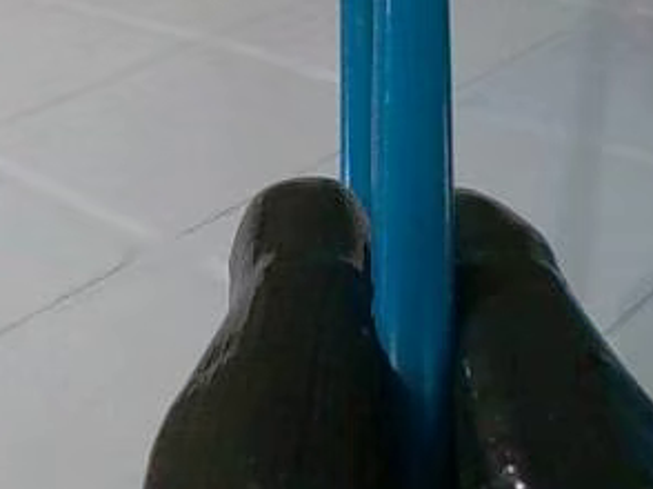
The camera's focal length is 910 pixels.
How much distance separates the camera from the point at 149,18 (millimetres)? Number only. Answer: 415
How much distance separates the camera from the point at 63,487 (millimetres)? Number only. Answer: 194
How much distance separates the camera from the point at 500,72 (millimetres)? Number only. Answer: 341
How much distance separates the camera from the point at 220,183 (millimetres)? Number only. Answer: 288
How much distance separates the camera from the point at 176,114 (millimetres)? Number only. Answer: 331
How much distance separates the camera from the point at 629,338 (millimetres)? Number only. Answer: 216
